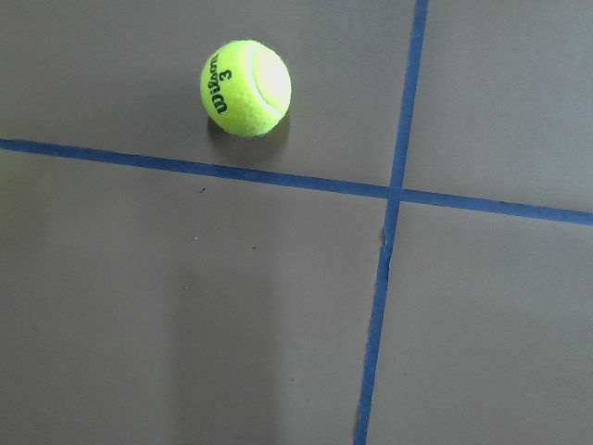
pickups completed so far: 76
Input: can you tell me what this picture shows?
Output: a yellow-green wilson tennis ball sits on a gray surface crossed by blue lines.
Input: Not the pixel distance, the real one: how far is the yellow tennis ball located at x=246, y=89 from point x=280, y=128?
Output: About 0.070 m, straight-line.
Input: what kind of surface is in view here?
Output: gray surface with blue lines
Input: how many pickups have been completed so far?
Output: 76 pickups have been completed so far.
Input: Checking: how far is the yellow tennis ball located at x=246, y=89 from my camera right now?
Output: The depth is 0.291 m.
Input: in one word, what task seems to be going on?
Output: unclear
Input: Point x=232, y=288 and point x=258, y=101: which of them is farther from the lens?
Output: Point x=232, y=288, it's more distant.
